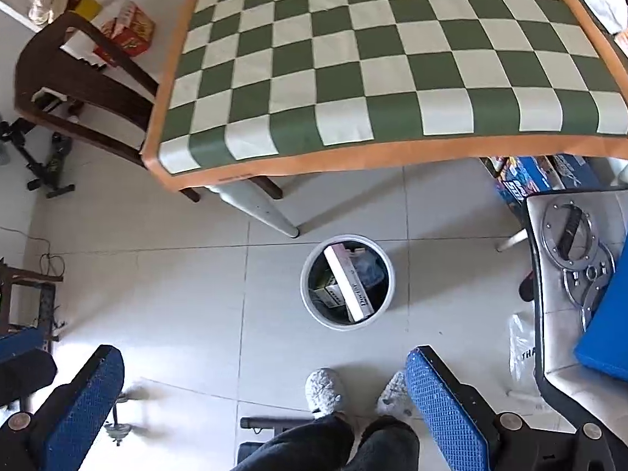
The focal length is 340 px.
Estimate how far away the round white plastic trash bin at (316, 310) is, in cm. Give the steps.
Actual size ≈ 24.6 cm
Opposite edges: (326, 240), (368, 324)
Apparent size = sqrt((368 - 326)^2 + (324 - 240)^2) = 94 px
Distance from the camera = focal length * actual size / apparent size = 340 * 24.6 / 94 = 89.0 cm
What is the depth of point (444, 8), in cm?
39.7
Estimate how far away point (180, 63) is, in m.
0.62
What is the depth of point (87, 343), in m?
1.57
